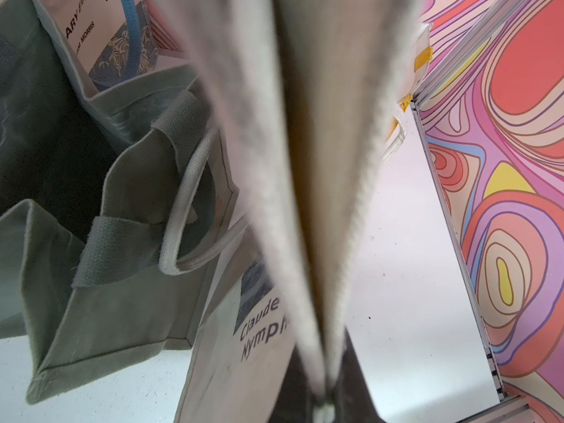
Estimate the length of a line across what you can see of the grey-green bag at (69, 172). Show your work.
Actual span: about 23.2 cm
Edge pixels: (69, 49), (69, 389)
Span in pixels = 389 - 49 = 340 px
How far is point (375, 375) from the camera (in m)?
0.484
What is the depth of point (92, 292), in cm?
17.6
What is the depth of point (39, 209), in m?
0.176
